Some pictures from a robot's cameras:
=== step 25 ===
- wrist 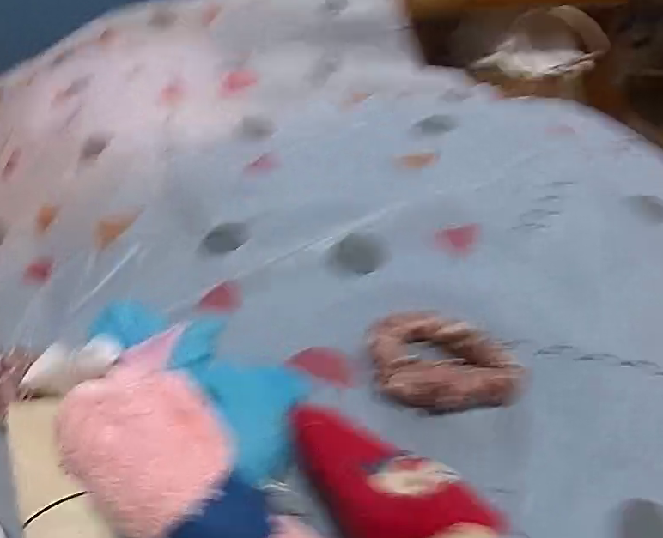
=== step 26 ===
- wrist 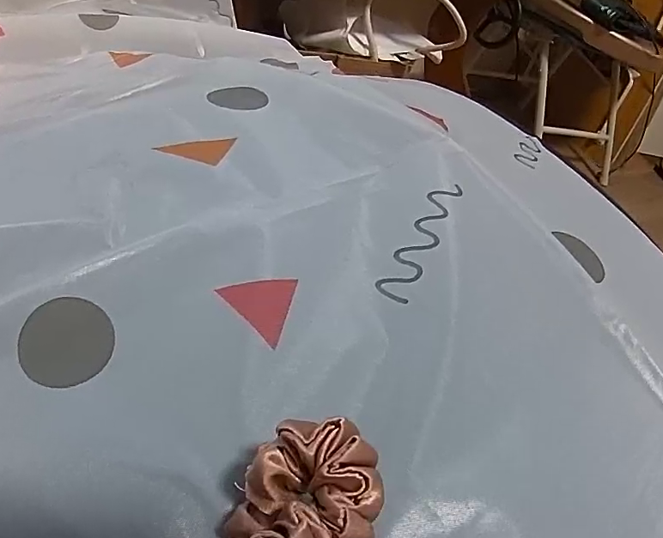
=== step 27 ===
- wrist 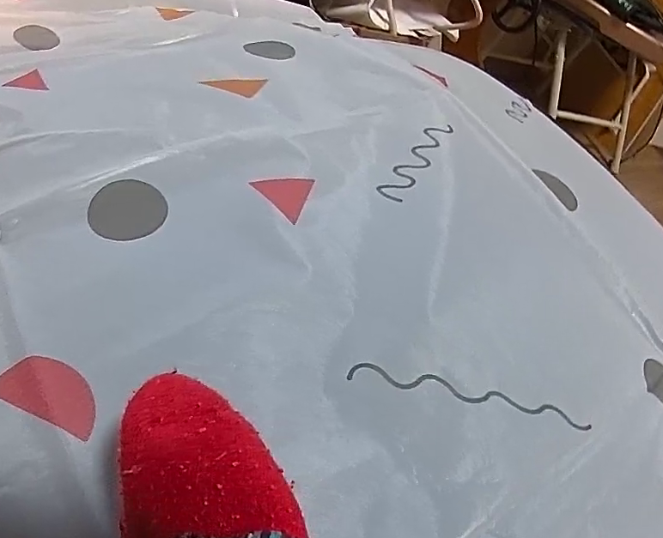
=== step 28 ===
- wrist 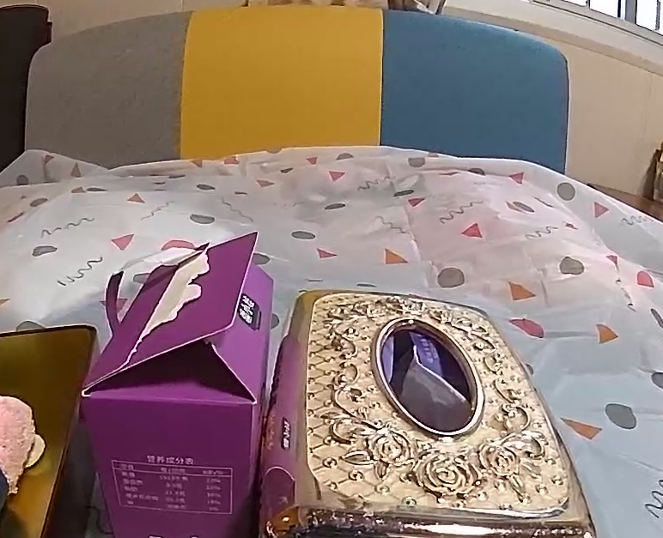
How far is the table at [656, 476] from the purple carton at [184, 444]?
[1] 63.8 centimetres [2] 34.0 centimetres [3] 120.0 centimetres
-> [2] 34.0 centimetres
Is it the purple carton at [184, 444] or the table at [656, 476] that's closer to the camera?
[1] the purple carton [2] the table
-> [1] the purple carton
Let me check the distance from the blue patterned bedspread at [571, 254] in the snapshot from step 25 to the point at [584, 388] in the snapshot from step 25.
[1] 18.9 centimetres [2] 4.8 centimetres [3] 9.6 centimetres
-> [3] 9.6 centimetres
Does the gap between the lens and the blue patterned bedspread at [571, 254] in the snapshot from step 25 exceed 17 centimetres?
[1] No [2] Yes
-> [2] Yes
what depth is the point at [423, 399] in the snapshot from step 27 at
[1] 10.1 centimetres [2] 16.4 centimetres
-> [2] 16.4 centimetres
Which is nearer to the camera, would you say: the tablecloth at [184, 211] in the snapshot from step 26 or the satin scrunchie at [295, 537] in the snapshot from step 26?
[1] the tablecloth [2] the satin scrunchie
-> [2] the satin scrunchie
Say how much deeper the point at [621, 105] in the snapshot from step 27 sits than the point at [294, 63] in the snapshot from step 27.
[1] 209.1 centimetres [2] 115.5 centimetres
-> [2] 115.5 centimetres
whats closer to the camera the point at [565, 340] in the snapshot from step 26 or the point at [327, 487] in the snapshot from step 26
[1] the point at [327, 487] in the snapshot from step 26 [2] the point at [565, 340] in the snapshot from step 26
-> [1] the point at [327, 487] in the snapshot from step 26
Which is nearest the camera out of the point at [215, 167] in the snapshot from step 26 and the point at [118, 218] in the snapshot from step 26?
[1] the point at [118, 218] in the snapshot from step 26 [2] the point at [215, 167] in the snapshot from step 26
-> [1] the point at [118, 218] in the snapshot from step 26
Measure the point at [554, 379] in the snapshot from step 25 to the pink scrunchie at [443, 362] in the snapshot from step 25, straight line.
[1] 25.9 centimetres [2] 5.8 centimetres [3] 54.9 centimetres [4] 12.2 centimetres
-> [2] 5.8 centimetres
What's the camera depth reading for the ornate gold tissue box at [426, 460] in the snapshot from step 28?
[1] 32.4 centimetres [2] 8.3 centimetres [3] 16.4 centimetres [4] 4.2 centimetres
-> [3] 16.4 centimetres
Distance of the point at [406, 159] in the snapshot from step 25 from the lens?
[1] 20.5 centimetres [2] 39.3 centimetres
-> [2] 39.3 centimetres
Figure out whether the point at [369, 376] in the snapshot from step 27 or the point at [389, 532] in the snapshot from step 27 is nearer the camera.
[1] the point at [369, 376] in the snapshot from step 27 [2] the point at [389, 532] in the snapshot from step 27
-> [2] the point at [389, 532] in the snapshot from step 27
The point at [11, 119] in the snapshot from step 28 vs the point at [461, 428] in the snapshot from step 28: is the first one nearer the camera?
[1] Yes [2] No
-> [2] No
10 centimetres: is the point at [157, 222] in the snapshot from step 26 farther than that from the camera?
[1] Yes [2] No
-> [1] Yes
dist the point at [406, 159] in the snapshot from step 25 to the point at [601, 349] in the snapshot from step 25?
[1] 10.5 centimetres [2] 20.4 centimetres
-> [2] 20.4 centimetres
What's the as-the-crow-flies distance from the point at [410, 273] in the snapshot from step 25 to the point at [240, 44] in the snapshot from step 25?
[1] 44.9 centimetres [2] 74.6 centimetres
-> [1] 44.9 centimetres
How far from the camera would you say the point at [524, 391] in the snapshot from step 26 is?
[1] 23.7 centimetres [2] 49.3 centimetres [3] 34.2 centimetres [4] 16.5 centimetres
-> [4] 16.5 centimetres
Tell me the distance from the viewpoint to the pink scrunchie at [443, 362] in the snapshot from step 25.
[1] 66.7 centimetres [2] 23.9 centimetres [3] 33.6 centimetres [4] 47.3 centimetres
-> [2] 23.9 centimetres
